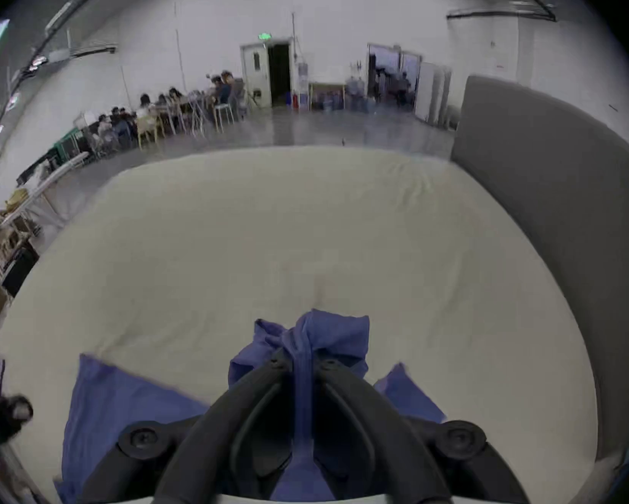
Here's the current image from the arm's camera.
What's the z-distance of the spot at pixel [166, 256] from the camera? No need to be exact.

roughly 17 in

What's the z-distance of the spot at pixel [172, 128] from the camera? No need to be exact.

roughly 154 in

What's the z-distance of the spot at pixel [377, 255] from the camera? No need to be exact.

roughly 18 in

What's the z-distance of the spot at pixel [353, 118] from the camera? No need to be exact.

roughly 174 in

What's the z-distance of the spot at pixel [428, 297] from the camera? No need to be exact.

roughly 15 in

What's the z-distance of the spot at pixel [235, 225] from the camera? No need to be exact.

roughly 20 in

